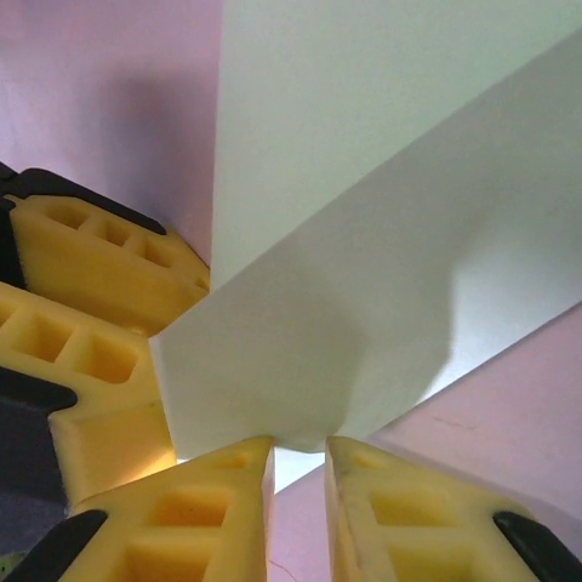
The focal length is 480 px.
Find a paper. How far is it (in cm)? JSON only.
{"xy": [545, 188], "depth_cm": 6.2}
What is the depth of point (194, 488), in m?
0.071
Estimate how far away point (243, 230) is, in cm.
11.4
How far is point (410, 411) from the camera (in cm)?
8.9
